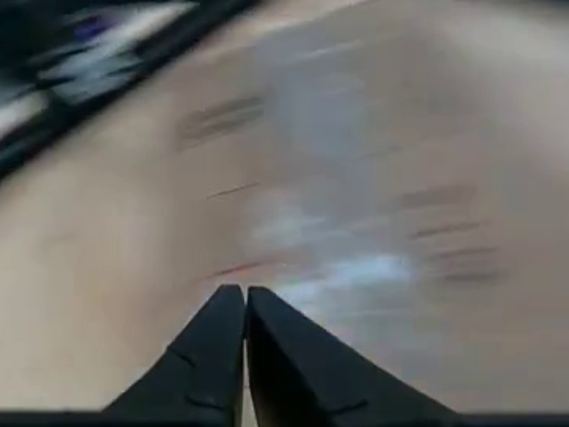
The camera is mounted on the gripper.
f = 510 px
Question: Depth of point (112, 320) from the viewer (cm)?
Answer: 36.2 centimeters

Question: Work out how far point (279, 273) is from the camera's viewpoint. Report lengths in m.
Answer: 0.351 meters

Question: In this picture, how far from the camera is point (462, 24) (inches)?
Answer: 18.8 inches

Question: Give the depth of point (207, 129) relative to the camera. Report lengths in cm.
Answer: 48.5 centimeters

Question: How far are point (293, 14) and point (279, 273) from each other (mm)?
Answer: 350 millimeters

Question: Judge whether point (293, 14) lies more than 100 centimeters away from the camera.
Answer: Nope

